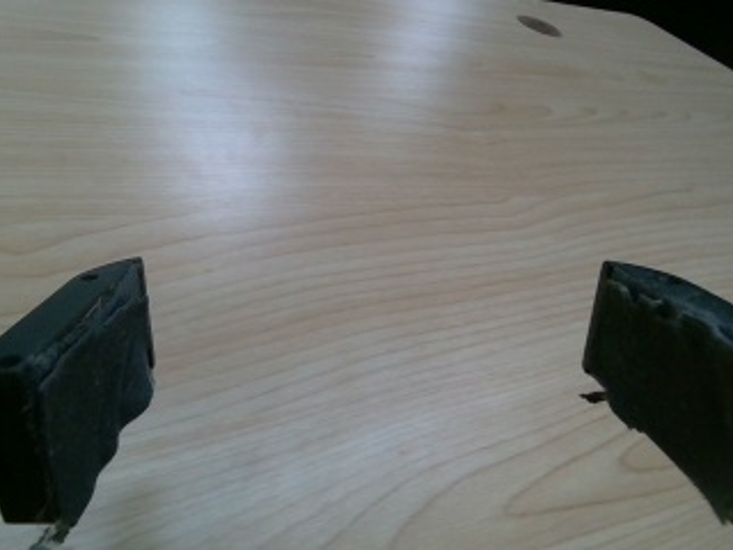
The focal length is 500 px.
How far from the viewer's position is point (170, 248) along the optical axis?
17.0 centimetres

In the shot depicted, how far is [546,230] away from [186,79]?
0.198 metres

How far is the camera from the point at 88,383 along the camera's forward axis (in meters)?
0.069

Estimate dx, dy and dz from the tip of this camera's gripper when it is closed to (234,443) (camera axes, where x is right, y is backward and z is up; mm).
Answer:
(-34, -18, -38)

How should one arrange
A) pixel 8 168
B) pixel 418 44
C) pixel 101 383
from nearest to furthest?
pixel 101 383
pixel 8 168
pixel 418 44

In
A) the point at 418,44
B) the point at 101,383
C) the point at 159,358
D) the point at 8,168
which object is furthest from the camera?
the point at 418,44

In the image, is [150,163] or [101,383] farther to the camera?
[150,163]

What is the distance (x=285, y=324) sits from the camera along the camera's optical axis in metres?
0.164

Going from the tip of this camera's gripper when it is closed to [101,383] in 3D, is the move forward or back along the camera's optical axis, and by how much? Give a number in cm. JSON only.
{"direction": "back", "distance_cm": 4.1}

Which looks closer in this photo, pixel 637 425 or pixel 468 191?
pixel 637 425

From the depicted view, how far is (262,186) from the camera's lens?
0.209 metres

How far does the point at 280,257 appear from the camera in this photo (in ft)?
0.605

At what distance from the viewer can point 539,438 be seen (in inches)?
6.51

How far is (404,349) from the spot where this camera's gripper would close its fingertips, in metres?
0.063

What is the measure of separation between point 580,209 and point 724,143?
0.780ft

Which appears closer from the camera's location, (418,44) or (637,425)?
(637,425)

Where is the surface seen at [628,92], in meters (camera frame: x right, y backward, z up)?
(0.223, -0.448, 0.156)

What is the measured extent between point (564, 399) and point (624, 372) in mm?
97

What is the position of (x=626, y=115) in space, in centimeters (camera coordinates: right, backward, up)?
(20.0, -40.5, 12.4)

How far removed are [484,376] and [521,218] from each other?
0.106m

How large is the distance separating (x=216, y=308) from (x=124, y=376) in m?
0.079

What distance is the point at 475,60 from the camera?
0.394 metres

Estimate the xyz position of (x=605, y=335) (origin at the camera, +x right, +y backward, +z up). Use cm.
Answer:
(4.3, -9.5, -1.1)

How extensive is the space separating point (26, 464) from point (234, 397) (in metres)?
0.081

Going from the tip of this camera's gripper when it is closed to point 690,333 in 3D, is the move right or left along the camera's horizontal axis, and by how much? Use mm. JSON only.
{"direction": "right", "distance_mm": 48}

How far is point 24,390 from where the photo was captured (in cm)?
5.7

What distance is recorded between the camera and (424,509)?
0.136 meters
